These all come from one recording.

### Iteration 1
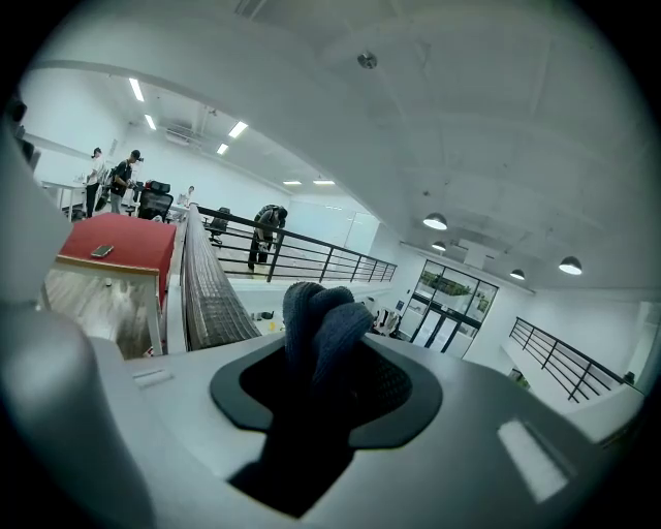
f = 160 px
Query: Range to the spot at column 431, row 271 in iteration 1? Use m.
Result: 5.96 metres, roughly.

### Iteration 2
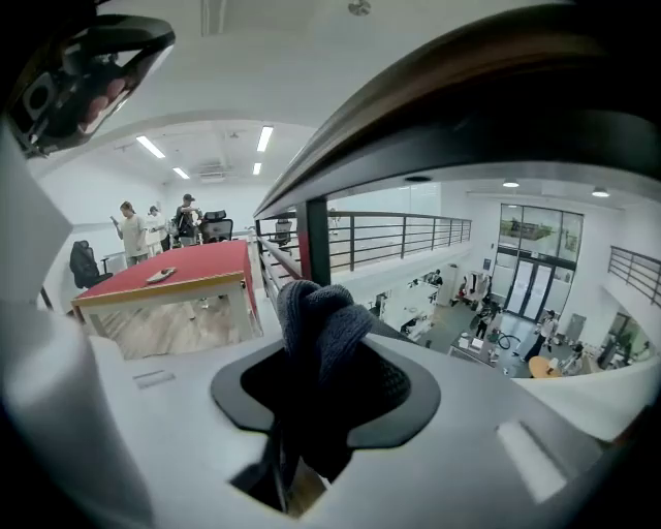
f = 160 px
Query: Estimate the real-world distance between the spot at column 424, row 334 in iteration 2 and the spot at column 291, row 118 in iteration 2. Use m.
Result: roughly 5.64 metres
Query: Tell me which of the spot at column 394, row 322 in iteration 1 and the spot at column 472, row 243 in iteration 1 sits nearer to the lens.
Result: The spot at column 472, row 243 in iteration 1 is nearer.
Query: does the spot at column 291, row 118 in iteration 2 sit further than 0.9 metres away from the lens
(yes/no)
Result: yes
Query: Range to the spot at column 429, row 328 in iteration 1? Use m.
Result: It's roughly 5.83 metres from the lens.
